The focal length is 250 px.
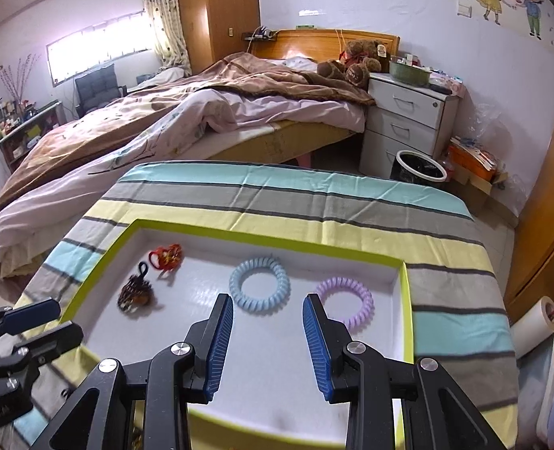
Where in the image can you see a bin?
(419, 167)

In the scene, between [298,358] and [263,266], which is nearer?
[298,358]

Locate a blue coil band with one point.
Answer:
(259, 290)

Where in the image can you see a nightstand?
(409,114)

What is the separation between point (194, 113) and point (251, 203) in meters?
0.519

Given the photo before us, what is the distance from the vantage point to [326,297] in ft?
0.667

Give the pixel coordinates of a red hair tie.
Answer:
(166, 256)

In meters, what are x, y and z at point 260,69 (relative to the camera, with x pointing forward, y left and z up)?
(1.516, 0.103, 1.113)

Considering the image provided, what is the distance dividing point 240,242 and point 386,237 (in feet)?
0.526

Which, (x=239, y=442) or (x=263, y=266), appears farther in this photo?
(x=263, y=266)

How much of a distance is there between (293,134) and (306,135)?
0.267ft

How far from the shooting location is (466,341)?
156 mm

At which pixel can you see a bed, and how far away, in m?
[187, 123], 0.660 m

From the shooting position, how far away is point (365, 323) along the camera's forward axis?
0.603 feet

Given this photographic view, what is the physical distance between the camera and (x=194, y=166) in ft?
1.253

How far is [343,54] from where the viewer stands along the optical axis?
1.304 meters

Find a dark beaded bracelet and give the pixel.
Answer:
[134, 292]

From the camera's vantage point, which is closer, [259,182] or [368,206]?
[368,206]

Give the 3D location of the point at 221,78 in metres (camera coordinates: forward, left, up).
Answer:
(1.671, 0.422, 1.166)

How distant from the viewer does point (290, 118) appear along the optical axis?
0.901 meters

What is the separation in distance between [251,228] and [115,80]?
8.782 feet

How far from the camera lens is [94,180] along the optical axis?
0.516 m

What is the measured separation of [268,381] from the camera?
15.2 cm
